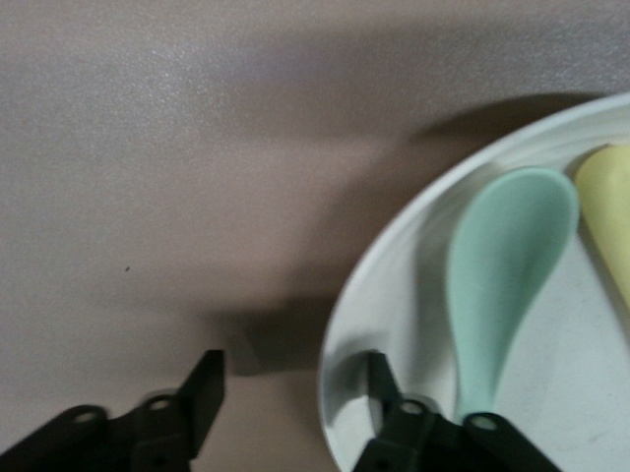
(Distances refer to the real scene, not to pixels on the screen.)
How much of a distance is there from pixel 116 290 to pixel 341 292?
0.09 m

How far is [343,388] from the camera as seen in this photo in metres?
0.15

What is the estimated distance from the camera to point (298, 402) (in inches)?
6.64

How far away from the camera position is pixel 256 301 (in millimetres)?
151

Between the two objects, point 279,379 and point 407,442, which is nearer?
point 407,442

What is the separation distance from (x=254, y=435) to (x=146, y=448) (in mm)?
96

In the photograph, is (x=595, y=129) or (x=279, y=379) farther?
(x=279, y=379)

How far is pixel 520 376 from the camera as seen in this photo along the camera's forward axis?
157 mm

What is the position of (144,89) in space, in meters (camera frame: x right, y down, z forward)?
(-0.057, -0.049, 0.123)

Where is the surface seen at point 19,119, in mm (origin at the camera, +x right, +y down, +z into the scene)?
(-101, -41, 127)

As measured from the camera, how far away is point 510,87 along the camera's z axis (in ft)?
0.40

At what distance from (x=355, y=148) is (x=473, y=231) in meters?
0.05

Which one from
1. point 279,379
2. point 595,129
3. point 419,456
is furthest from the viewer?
point 279,379

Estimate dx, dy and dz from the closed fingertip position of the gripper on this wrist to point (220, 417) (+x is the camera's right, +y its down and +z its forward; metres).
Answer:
(-0.034, 0.018, 0.008)

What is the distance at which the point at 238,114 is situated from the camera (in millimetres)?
125

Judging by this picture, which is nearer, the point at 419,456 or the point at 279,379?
the point at 419,456

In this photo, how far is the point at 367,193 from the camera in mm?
134

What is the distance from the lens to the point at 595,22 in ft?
0.37

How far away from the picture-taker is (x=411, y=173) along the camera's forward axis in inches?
5.16

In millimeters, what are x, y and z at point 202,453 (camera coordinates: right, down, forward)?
(-55, 102, 181)

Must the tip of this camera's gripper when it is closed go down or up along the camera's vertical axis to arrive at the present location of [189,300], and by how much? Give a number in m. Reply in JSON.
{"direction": "up", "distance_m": 0.038}

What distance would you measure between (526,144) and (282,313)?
10.4cm

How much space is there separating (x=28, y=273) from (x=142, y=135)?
76 mm

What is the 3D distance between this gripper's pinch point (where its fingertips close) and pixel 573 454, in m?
0.13

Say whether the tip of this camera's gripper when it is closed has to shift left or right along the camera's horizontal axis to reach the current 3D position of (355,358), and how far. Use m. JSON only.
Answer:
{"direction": "right", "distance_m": 0.025}

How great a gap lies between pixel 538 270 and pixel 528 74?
0.06 m

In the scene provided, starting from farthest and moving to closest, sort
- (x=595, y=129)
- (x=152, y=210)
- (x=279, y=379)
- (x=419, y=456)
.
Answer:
(x=279, y=379) → (x=152, y=210) → (x=595, y=129) → (x=419, y=456)
